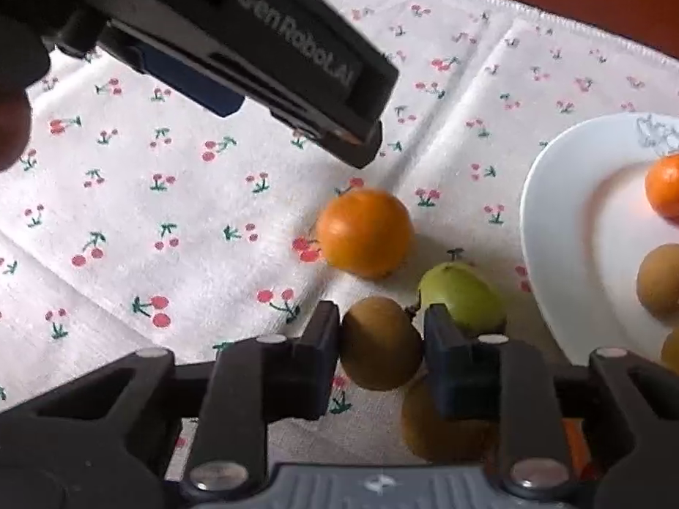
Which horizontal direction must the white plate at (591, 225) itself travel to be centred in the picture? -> left
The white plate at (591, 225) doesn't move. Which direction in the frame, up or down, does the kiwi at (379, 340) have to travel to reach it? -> up
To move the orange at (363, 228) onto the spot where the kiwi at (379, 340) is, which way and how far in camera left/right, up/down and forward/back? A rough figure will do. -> 5 mm right / 24 mm down / 58 mm back
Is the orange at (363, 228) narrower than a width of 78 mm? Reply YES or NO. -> YES
